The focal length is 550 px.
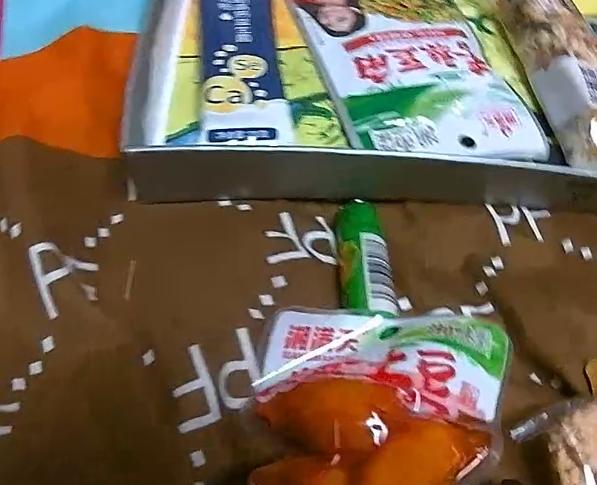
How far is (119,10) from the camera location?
253mm

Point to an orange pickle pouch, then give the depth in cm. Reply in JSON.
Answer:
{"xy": [373, 459], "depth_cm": 11.9}

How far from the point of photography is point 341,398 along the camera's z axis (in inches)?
5.13

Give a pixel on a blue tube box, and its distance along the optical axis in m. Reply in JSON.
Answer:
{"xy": [236, 51], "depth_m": 0.245}

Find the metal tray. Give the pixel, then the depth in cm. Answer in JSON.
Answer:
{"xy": [447, 177], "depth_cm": 20.6}

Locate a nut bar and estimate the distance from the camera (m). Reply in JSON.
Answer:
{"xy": [581, 73], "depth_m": 0.232}

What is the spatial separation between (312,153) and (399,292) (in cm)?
6.0

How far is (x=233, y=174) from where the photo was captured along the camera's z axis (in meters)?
0.202

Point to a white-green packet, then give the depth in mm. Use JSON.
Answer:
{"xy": [411, 59], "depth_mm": 250}

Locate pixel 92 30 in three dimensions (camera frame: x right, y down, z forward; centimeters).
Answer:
(-10.2, -10.7, 24.4)

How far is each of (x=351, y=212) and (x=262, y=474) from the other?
0.113 meters

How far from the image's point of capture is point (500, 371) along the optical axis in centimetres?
15.0

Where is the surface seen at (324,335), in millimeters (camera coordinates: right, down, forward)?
(7, 27, 157)

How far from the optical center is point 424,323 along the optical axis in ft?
0.515

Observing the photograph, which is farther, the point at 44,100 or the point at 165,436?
the point at 44,100

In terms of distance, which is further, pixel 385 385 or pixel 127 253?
pixel 127 253

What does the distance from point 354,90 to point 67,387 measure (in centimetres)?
17.2

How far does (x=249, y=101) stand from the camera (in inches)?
8.99

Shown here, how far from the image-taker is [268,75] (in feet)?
0.786

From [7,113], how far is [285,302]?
0.151 metres

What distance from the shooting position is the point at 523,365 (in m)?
0.180

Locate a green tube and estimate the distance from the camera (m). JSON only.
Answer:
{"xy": [365, 258], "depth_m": 0.192}

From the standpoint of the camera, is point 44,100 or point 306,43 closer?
point 44,100
